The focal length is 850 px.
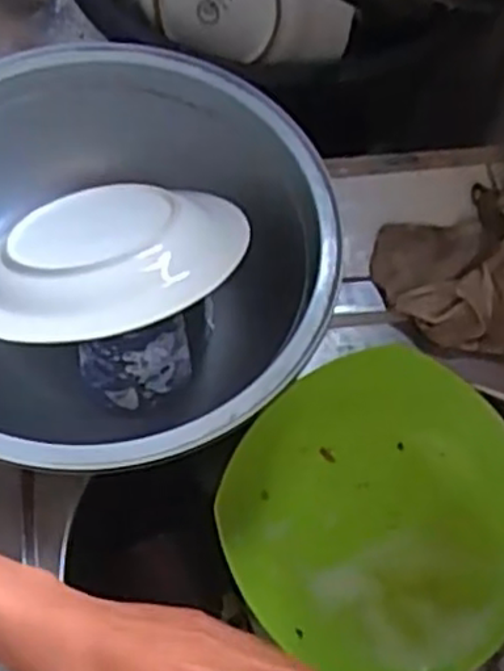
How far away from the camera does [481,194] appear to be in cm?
68.0

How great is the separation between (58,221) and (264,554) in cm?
26.4

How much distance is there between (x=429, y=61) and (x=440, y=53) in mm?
15

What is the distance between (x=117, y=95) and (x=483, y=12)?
34.4 centimetres

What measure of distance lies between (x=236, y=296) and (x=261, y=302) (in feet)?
0.137

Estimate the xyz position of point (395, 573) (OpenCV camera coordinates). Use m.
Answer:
(0.099, 0.165, 0.589)

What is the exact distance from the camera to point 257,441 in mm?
580

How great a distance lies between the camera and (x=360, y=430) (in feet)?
2.006

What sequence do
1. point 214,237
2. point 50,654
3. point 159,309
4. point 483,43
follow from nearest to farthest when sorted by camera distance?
point 50,654, point 159,309, point 214,237, point 483,43

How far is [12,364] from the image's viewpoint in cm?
57.1

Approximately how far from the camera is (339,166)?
2.247 feet

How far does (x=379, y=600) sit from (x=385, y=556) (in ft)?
0.103

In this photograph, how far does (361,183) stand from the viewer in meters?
0.680

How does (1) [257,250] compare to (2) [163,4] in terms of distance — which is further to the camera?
(2) [163,4]

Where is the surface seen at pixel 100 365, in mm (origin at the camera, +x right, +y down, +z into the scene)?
(-96, 19, 528)

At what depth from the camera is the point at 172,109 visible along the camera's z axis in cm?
62.1

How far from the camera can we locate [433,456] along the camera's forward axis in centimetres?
60.7

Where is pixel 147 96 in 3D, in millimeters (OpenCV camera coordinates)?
(-76, -171, 617)

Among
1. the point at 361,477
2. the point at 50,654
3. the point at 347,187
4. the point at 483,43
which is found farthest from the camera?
the point at 483,43

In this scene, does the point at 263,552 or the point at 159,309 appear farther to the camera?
the point at 263,552

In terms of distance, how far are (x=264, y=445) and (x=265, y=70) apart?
336 millimetres

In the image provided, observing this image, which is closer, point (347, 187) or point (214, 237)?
point (214, 237)

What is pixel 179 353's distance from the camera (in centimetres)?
54.0
